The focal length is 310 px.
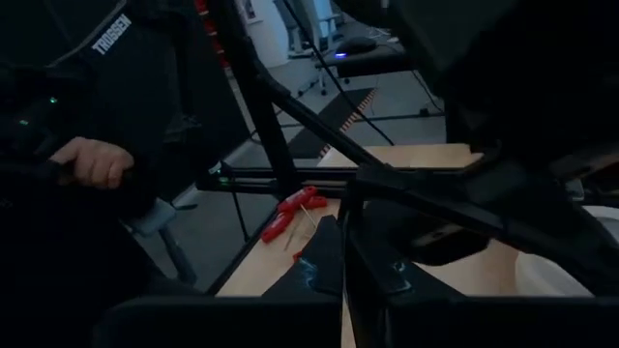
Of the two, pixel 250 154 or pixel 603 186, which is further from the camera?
pixel 250 154

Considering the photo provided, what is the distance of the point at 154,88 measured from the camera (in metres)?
1.930

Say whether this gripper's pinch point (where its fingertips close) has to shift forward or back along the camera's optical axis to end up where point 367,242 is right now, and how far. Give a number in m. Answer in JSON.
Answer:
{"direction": "back", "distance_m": 0.025}

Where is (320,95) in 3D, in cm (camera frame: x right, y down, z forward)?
(8.9, -88.3, 346.4)

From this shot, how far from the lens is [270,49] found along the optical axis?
12.796ft

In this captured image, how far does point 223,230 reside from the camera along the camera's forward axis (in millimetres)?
1877

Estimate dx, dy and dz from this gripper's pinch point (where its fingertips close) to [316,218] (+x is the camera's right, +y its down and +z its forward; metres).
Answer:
(-0.003, 0.056, 0.424)

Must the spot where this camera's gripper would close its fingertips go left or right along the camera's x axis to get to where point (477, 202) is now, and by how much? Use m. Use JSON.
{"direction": "right", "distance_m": 0.047}

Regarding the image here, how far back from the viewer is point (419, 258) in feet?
0.521

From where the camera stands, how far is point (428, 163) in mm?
575

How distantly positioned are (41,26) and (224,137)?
1314mm

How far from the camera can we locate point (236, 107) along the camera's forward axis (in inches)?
104.61

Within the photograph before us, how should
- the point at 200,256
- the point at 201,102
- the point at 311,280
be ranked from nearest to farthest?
the point at 311,280, the point at 200,256, the point at 201,102

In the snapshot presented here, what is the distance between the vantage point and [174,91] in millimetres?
670

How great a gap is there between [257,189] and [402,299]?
0.616 meters

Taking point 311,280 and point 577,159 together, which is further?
point 577,159

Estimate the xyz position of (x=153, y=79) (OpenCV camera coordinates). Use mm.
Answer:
(-982, -589, 1920)

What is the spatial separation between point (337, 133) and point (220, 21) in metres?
0.231

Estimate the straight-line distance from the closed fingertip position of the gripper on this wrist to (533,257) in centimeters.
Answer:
28.8

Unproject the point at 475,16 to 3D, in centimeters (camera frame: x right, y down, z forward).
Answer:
(4.3, -4.2, 8.2)

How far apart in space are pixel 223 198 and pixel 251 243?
177.5 cm

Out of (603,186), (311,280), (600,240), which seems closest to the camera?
(311,280)

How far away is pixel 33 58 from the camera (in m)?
1.457

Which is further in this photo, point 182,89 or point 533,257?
point 182,89

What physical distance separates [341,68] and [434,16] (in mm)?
867

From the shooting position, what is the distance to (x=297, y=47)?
3.624 meters

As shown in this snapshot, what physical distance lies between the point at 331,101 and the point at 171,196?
1792 mm
